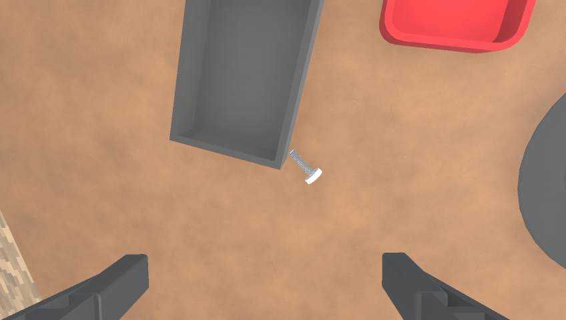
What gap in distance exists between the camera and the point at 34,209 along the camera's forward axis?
1.313ft

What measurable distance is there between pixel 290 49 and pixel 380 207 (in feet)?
0.606

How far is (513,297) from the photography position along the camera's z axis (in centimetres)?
32.5

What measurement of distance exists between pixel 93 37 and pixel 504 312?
20.79 inches

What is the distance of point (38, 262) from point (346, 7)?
19.83 inches

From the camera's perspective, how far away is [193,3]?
26.2cm

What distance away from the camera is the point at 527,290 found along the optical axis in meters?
0.320

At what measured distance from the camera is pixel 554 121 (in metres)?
0.259

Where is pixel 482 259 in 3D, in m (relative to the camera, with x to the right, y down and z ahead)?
(0.207, 0.103, 0.320)

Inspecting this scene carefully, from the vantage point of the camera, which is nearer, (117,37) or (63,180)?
(117,37)

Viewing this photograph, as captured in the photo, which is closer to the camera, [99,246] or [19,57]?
[19,57]

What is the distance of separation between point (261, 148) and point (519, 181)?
239 mm

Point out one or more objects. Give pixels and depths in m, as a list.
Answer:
- tray (243, 76): 0.307 m
- bolt (306, 167): 0.311 m

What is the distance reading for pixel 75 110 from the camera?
35.2cm

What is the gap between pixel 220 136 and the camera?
1.073 feet

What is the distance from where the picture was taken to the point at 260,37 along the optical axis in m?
0.295

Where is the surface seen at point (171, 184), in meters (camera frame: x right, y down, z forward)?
(-0.129, 0.028, 0.357)

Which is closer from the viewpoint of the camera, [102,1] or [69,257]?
[102,1]
